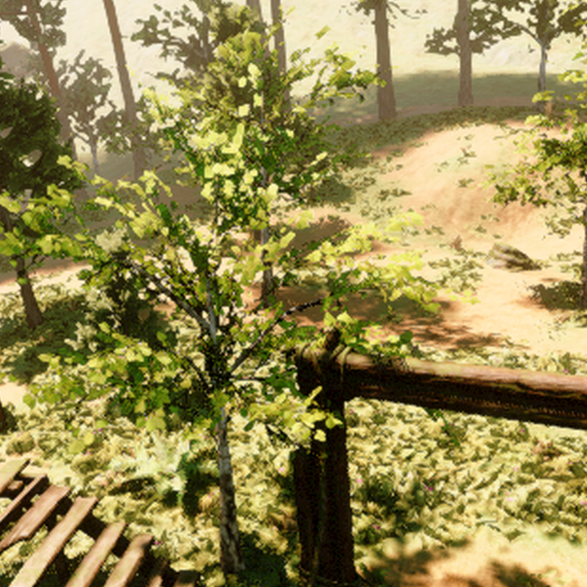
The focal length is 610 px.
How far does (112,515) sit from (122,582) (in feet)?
7.48

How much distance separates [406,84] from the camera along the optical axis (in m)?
46.5

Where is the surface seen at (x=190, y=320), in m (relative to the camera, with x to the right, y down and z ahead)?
(-2.82, 0.77, 16.03)

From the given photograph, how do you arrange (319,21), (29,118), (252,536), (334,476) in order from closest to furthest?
(334,476) → (252,536) → (29,118) → (319,21)

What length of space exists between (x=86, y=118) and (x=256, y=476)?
112ft

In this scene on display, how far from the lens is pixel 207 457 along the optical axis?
9.63 m

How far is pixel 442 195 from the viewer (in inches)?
1043

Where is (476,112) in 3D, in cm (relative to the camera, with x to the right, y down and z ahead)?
(930, -926, 3291)

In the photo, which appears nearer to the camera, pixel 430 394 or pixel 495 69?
pixel 430 394

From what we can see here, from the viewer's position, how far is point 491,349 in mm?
14963

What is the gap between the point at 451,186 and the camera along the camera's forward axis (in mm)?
26670

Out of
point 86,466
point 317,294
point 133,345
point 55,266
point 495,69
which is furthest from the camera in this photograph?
point 495,69

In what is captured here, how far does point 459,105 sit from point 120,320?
3116 cm

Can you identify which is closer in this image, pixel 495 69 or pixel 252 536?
pixel 252 536

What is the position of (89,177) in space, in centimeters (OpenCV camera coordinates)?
(-1569, -879, 4560)

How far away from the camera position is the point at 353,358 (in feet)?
18.2

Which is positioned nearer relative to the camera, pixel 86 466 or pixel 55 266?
pixel 86 466

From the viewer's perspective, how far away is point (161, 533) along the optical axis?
8.03 meters

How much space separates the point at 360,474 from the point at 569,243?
18580mm

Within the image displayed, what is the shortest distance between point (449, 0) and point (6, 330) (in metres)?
57.7

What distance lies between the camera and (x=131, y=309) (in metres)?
11.5

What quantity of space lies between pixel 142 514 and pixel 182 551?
37.4 inches

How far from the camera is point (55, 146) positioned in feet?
47.9
